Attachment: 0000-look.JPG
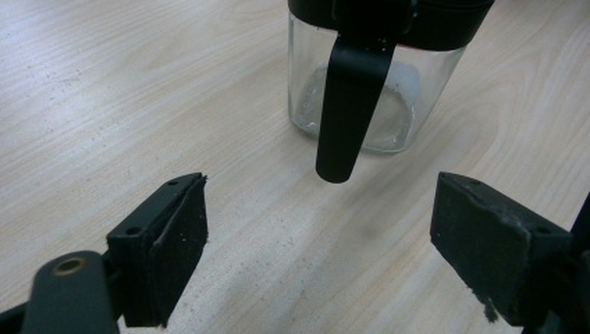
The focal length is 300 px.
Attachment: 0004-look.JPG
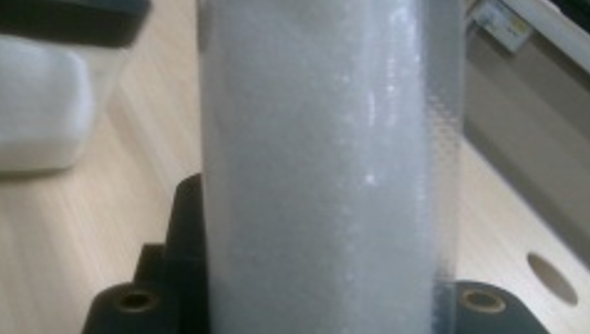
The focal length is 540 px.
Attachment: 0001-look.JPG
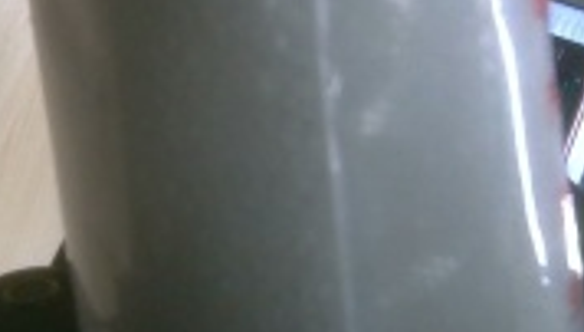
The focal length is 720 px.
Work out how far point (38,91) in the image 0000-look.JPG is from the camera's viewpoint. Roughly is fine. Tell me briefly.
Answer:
That's 19 cm.
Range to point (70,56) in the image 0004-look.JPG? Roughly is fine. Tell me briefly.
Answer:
18 cm or so.
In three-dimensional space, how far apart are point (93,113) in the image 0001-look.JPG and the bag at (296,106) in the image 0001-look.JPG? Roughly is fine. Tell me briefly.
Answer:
It's about 2 cm.
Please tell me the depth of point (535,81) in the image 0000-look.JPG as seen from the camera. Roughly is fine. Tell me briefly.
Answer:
Estimated at 19 cm.
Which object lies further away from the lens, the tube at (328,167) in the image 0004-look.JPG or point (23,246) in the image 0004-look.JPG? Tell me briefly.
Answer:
Point (23,246) in the image 0004-look.JPG is further.
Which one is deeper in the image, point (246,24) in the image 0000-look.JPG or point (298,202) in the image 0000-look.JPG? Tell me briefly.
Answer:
Farther: point (246,24) in the image 0000-look.JPG
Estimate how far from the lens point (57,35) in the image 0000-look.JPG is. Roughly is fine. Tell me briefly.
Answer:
It's 22 cm away.
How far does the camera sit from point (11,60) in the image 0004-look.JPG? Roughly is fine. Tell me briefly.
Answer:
That's 18 cm.
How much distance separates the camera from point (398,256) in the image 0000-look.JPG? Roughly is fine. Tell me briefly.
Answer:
Around 13 cm.
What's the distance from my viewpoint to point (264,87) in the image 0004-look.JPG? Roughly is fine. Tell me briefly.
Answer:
Its depth is about 6 cm.
